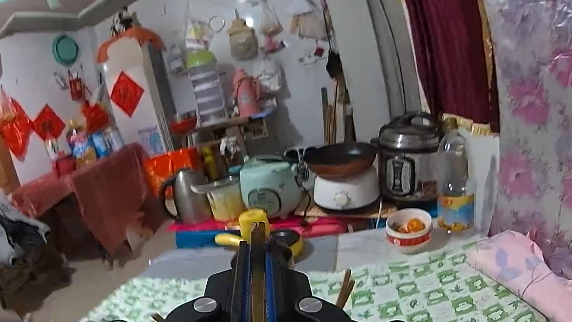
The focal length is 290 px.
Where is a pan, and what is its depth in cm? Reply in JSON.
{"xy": [341, 165], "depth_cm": 82.3}
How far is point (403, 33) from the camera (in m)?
1.787
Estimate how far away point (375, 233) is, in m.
0.741
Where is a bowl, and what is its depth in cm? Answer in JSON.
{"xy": [409, 243], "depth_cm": 57.4}
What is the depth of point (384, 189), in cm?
87.3
